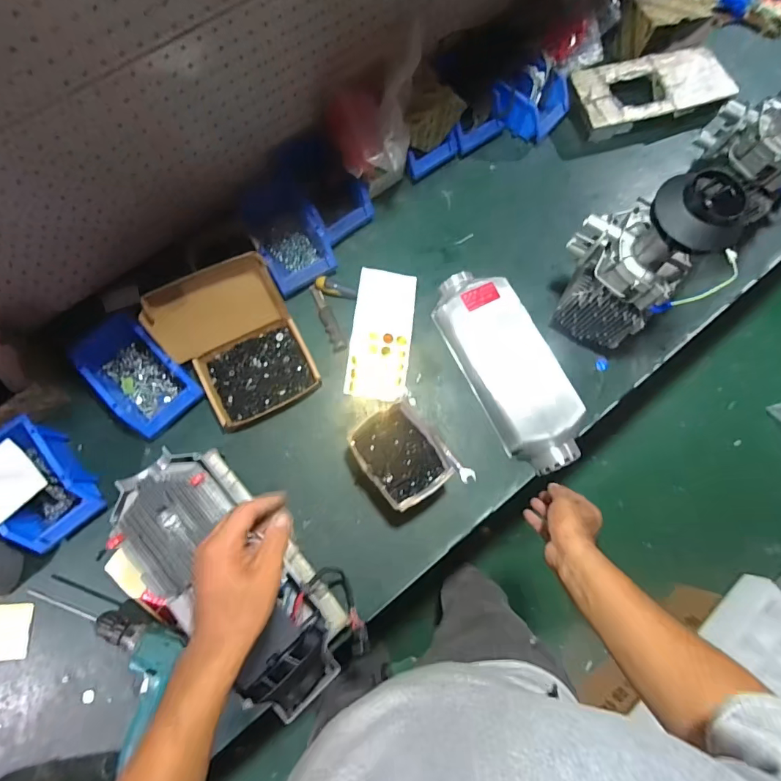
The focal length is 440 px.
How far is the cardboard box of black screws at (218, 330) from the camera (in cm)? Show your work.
Edge pixels: (191, 273), (263, 419)
Actual span ≈ 25.9 cm
Apparent span = sqrt((263 - 191)^2 + (419 - 273)^2) = 163 px
Distance from the camera = focal length * actual span / apparent span = 440 * 25.9 / 163 = 69.9 cm
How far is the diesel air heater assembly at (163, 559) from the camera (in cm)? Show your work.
Edge pixels: (118, 480), (325, 687)
Actual span ≈ 40.3 cm
Apparent span = sqrt((325 - 118)^2 + (687 - 480)^2) = 293 px
Distance from the camera = focal length * actual span / apparent span = 440 * 40.3 / 293 = 60.5 cm
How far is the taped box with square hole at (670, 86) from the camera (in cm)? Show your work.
Edge pixels: (580, 110), (722, 65)
Actual span ≈ 30.9 cm
Apparent span = sqrt((722 - 580)^2 + (110 - 65)^2) = 149 px
Distance from the camera = focal length * actual span / apparent span = 440 * 30.9 / 149 = 91.2 cm
